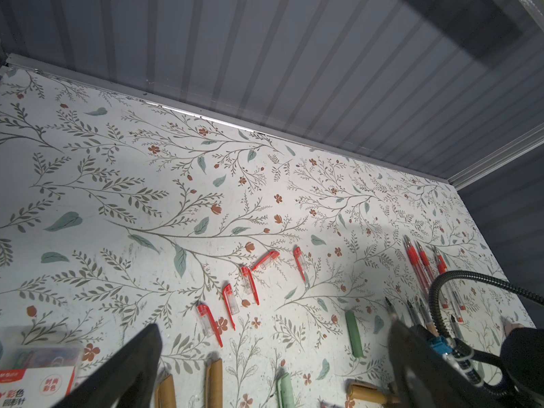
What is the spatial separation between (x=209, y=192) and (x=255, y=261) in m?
0.122

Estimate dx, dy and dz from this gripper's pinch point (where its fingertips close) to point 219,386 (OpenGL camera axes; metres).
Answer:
(-0.055, -0.129, -0.146)

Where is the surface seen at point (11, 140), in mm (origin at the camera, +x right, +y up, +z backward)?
(-309, 71, -272)

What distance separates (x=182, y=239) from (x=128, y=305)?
3.52 inches

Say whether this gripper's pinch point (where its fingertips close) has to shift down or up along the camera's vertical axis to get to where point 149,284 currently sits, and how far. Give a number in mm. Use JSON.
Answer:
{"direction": "down", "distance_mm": 37}

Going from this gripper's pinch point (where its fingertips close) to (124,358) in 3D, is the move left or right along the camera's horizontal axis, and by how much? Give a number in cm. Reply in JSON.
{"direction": "left", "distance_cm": 4.8}

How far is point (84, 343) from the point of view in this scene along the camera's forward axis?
21.9cm

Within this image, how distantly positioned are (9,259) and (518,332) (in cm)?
50.3

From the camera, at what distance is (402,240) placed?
1.702 ft

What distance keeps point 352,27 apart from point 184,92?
1.022 ft

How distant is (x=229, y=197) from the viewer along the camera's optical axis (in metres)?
0.369

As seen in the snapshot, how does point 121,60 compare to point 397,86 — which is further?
point 397,86

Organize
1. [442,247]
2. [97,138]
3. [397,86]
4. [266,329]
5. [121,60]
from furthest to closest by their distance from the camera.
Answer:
[442,247] > [397,86] > [121,60] > [97,138] > [266,329]

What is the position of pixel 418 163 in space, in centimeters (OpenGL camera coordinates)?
(47.1, 12.1, -73.4)

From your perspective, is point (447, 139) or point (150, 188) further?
point (447, 139)

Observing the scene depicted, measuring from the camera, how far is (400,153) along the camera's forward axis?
677mm

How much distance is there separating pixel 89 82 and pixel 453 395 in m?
0.506

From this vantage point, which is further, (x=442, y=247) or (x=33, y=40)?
(x=442, y=247)

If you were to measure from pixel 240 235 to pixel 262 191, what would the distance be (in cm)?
9.4

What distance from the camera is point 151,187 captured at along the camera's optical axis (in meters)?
0.319

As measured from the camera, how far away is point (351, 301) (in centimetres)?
37.8

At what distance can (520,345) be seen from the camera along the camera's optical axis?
0.706ft

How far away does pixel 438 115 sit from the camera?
56.8 centimetres

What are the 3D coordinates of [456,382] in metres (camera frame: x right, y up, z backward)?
(0.051, -0.047, -0.063)

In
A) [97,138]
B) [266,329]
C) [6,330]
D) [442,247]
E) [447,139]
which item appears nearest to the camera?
[6,330]

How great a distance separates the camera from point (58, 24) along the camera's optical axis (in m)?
0.325

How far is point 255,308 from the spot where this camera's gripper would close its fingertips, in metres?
0.226
